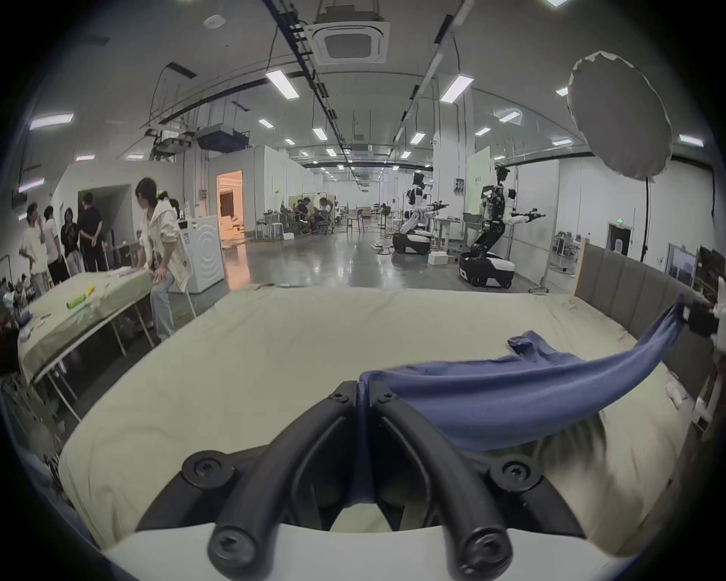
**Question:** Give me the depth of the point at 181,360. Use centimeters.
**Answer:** Looks like 43.2 centimeters.

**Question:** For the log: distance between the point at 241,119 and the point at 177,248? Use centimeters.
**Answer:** My estimate is 778.6 centimeters.

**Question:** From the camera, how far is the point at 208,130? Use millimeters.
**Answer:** It's roughly 3775 millimeters from the lens.

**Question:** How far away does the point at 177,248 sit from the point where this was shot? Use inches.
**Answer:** I'd estimate 44.7 inches.

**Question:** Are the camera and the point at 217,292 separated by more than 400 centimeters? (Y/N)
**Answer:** N.

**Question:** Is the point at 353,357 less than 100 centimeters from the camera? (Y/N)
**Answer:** Y.

